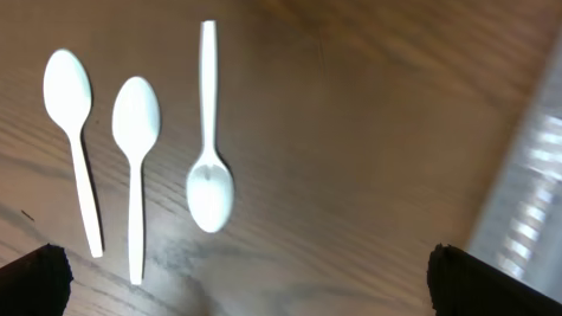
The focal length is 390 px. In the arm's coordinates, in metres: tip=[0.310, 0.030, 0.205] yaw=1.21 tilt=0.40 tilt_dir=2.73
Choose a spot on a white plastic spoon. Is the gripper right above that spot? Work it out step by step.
White plastic spoon: at (210, 185)
Spot straight below the gripper: (238, 156)
Offset right in the image ~ -0.023 m
Offset up in the image ~ -0.022 m
Image right, in the arm's axes = (cos(yaw), sin(yaw)) = (cos(1.21), sin(1.21)) = (0.353, 0.936)
Image up, in the arm's axes = (-sin(yaw), cos(yaw)) = (-0.936, 0.353)
Move = offset right * image right + offset up * image up = -0.023 * (0.353, 0.936) + (-0.022) * (-0.936, 0.353) = (0.012, -0.029) m
Target = tip + move = (0.310, 0.030) + (0.012, -0.029) = (0.322, 0.001) m
Length of the move = sqrt(0.012**2 + (-0.029)**2) = 0.031 m
Lined up (within 0.02 m)? 0.031 >= 0.02, so no
